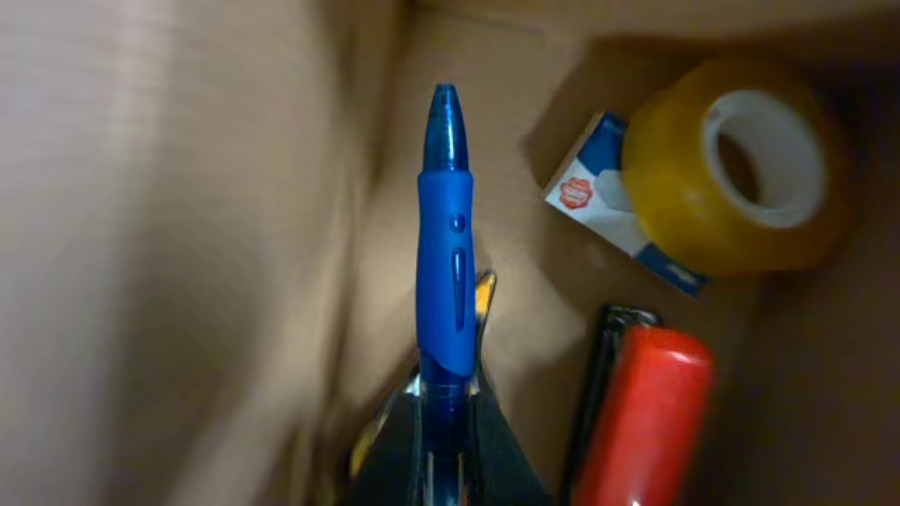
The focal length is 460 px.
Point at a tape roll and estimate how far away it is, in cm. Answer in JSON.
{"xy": [736, 153], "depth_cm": 12.1}
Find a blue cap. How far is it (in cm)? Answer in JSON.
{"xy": [445, 156], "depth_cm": 8.5}
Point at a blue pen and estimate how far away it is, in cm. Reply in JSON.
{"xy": [445, 273], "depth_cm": 8.4}
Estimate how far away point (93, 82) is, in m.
0.060
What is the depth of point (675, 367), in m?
0.110
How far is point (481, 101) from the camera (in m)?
0.147
